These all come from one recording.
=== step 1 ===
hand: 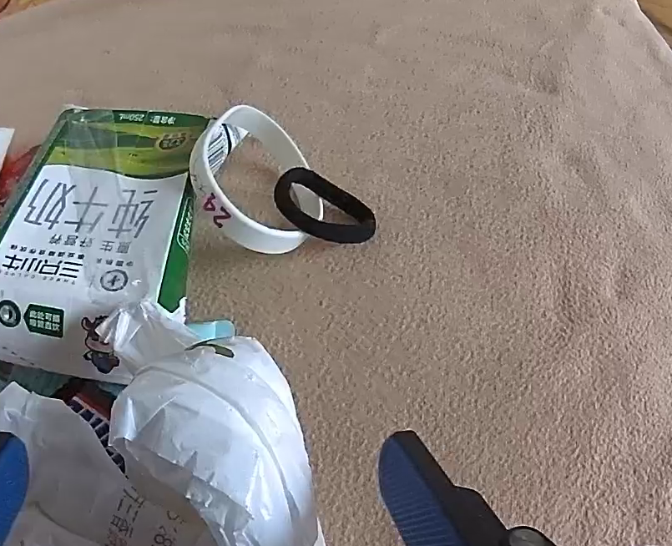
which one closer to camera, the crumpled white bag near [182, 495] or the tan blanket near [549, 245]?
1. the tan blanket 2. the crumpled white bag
2.
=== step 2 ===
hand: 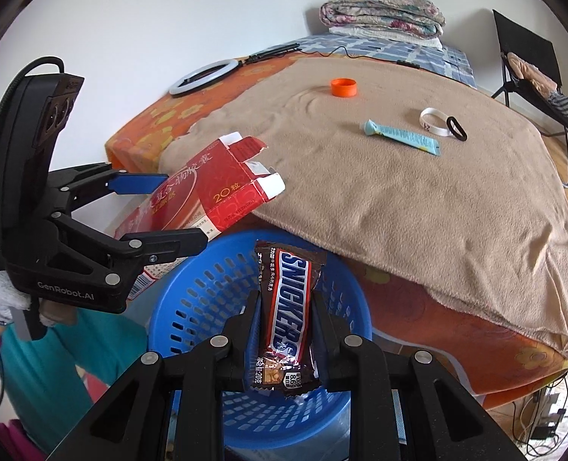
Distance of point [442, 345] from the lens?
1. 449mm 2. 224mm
2.
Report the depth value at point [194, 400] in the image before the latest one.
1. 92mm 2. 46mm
1.
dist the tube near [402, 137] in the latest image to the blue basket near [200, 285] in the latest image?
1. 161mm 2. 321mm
2.
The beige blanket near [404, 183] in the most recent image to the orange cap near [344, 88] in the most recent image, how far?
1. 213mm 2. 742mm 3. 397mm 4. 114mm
1.
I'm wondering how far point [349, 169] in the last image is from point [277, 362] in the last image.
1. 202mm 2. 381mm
1.
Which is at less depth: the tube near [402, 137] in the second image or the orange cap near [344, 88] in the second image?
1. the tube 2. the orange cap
1.
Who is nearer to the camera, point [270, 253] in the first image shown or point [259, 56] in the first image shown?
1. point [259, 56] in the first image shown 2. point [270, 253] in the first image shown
2.
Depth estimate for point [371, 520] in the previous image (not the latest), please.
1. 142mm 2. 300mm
1.
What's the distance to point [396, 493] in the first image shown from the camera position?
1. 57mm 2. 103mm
2.
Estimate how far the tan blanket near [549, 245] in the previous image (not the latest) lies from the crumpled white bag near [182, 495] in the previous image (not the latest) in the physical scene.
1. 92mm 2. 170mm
2.
